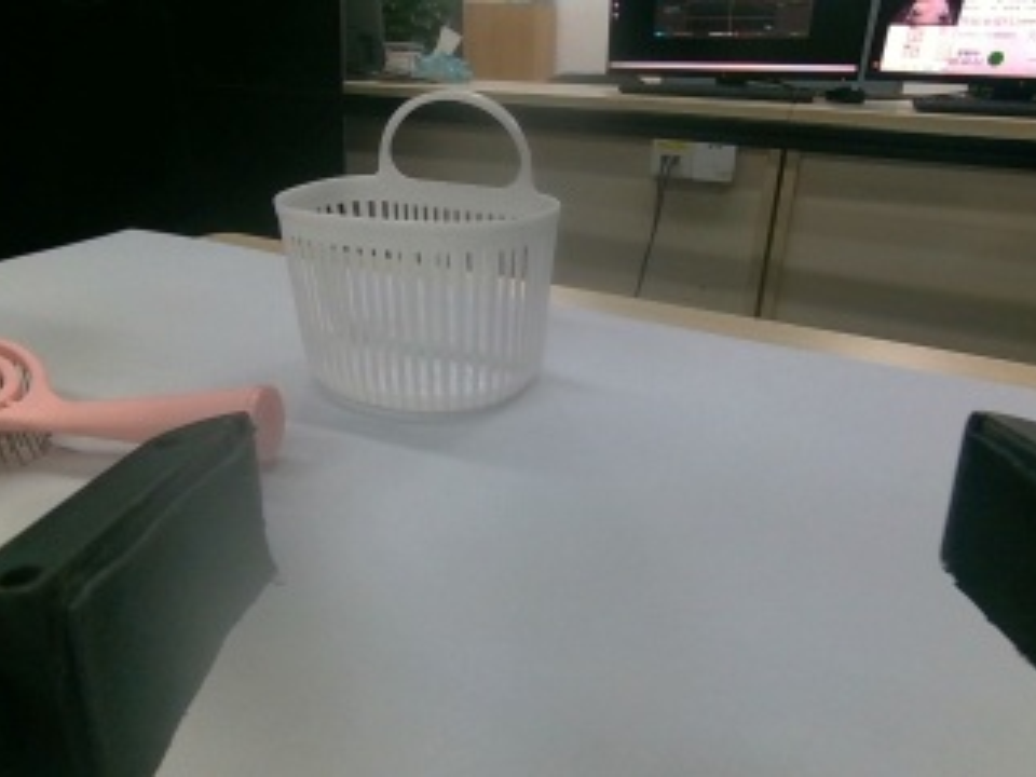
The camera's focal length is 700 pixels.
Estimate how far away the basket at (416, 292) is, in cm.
33.2
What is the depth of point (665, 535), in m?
0.259
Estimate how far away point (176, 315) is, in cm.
45.4
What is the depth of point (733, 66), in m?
1.675
